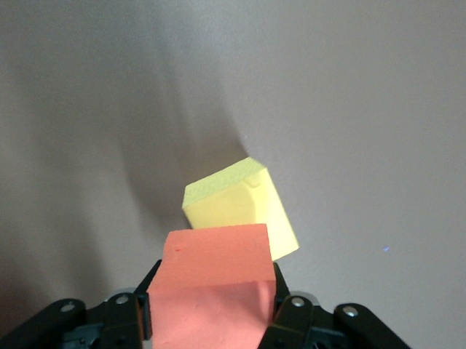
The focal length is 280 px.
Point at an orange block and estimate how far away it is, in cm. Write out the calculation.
Location: (211, 291)
Edges: (149, 286), (275, 286)
Apparent span = 275 − 149 = 126 px
Physical span ≈ 5.5 cm
Distance from the camera = focal length × physical span ÷ apparent span = 280 × 5.5 ÷ 126 = 12.2 cm
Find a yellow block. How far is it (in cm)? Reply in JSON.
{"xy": [238, 195], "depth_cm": 18.0}
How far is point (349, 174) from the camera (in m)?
0.253
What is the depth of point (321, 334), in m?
0.104
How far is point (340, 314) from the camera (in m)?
0.105
